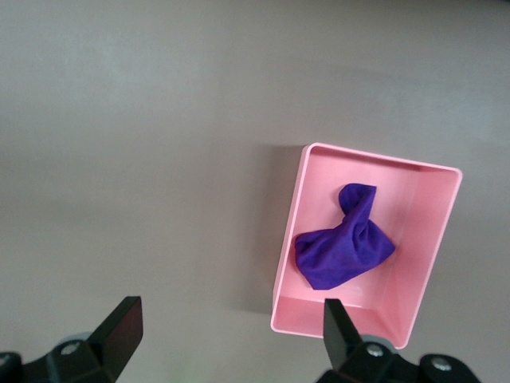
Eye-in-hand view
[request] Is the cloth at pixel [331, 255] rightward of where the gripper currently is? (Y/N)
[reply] Y
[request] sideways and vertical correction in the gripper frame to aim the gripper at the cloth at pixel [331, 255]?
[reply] Right by 14.9 cm; down by 9.9 cm
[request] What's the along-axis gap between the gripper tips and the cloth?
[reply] Around 38.1 cm
